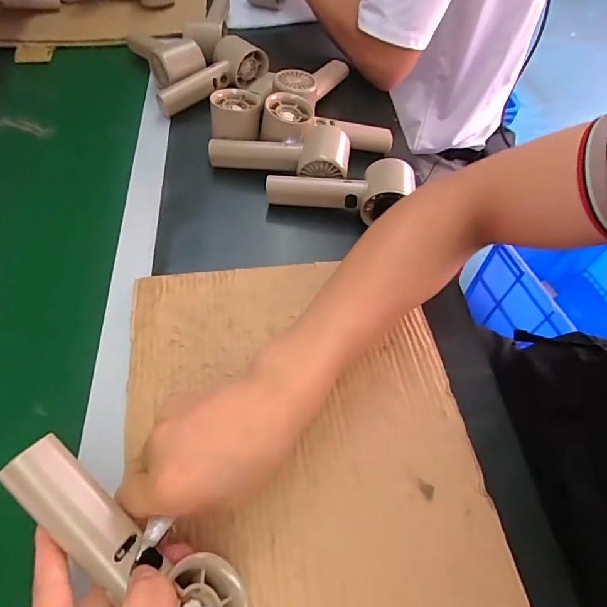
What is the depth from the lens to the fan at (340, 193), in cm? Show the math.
Edge pixels: (268, 202), (415, 181)
Physical size across the line of sight ≈ 16.4 cm
Size in pixels = √((415 − 268)² + (202 − 181)²) = 148 px
Focal length ≈ 440 px
Distance from the camera = focal length × physical size / size in pixels = 440 × 16.4 / 148 = 48.8 cm
